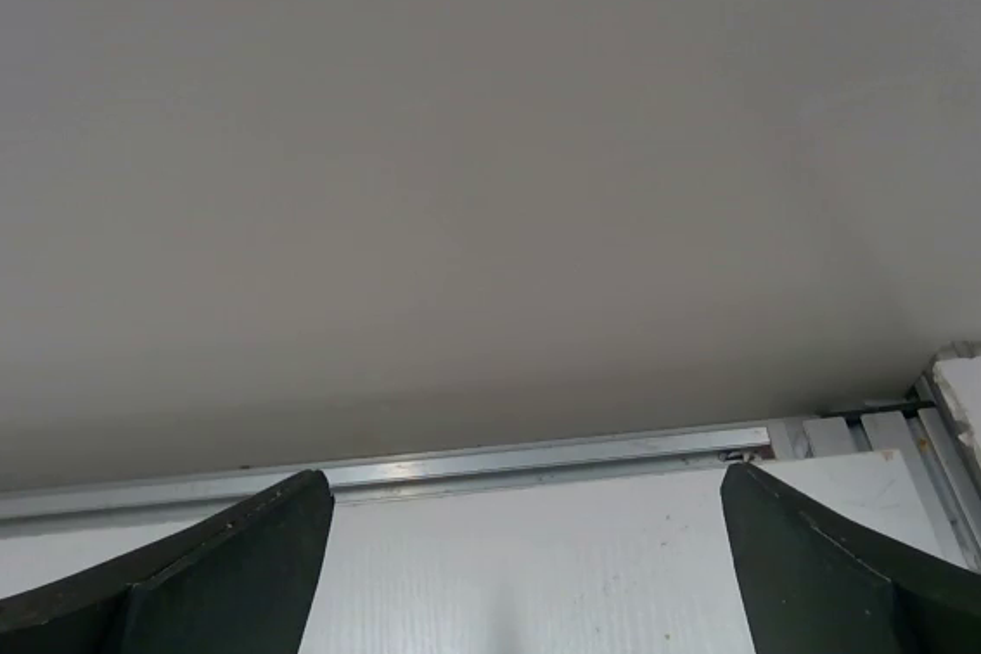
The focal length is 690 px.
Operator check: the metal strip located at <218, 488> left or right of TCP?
left

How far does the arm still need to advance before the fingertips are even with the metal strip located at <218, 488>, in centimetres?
8.6

